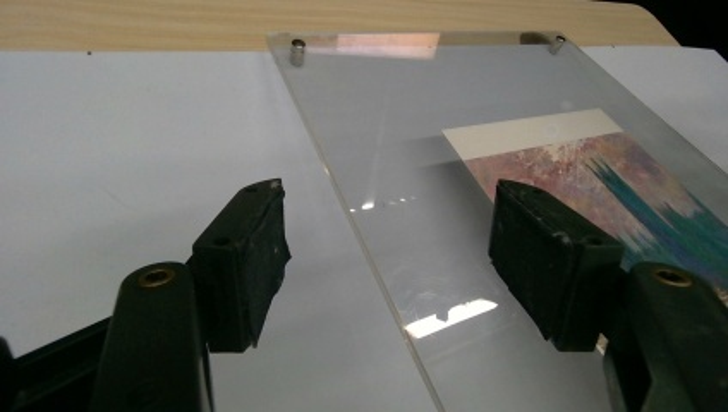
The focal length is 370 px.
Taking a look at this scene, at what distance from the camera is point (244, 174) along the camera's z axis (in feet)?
0.581

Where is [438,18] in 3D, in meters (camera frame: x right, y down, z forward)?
(0.065, -0.163, 0.322)

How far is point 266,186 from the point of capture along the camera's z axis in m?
0.097

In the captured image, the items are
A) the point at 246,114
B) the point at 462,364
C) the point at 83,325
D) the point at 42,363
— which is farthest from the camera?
the point at 246,114

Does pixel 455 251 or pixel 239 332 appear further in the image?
pixel 455 251

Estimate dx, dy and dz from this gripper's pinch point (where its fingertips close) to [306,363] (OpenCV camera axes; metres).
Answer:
(-0.028, 0.067, 0.040)

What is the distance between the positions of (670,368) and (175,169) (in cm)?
17.7

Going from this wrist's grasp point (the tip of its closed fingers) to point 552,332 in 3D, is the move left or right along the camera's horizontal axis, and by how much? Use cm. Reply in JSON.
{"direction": "right", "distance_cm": 3.7}

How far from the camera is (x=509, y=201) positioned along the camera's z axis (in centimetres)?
9.5

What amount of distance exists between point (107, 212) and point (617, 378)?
0.175m

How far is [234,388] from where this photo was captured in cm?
13.6

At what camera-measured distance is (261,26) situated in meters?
0.252

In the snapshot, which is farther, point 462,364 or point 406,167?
point 406,167

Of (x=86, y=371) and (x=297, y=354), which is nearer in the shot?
(x=86, y=371)

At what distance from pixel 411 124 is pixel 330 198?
2.95 inches

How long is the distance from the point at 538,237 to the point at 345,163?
127 millimetres

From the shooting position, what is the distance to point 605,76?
0.300m

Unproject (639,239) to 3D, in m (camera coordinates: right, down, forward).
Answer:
(0.132, 0.016, 0.177)

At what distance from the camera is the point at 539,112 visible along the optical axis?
265 mm

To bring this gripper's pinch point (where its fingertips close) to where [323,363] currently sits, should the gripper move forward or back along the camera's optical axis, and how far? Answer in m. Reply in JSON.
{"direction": "forward", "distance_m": 0.042}

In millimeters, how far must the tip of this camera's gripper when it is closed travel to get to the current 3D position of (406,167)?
104

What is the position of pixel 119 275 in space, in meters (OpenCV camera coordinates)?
(-0.094, 0.027, 0.142)

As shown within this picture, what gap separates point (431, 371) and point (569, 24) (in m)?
0.398

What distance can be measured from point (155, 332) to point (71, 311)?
10.5cm

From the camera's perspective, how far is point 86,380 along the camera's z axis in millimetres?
62

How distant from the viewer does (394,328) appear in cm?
16.5

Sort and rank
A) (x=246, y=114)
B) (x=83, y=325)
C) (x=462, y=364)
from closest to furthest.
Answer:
(x=83, y=325)
(x=462, y=364)
(x=246, y=114)
